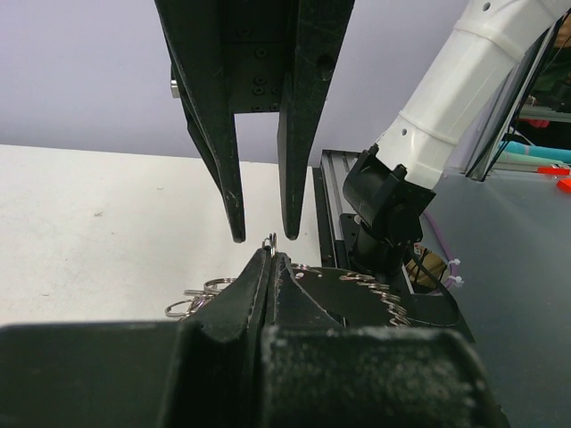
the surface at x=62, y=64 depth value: 592 millimeters.
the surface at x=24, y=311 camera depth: 365 millimeters.
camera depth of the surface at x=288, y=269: 119 millimeters.
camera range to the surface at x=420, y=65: 590 millimeters.
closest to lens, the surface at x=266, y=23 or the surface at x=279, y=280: The surface at x=279, y=280.
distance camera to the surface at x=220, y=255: 454 millimeters.
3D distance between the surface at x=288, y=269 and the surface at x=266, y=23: 98 millimeters.
